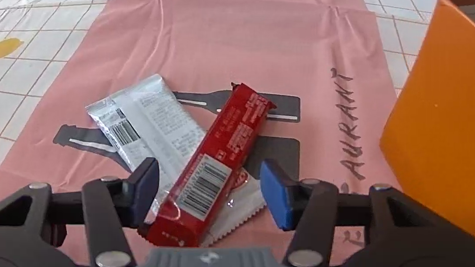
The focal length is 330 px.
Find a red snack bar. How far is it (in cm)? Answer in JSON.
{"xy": [204, 185], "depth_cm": 17.2}
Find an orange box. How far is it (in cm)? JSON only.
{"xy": [473, 139], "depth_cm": 11.7}
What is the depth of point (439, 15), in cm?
13.0
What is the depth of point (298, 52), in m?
0.28
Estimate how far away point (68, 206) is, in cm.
8.3
